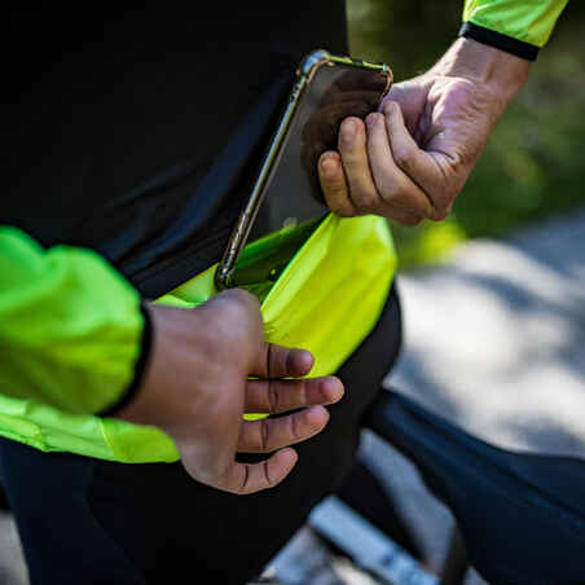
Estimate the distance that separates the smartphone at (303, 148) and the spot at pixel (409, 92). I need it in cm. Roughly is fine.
10
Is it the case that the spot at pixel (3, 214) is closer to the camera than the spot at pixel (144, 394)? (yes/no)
no
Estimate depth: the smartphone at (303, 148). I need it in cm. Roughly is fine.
54
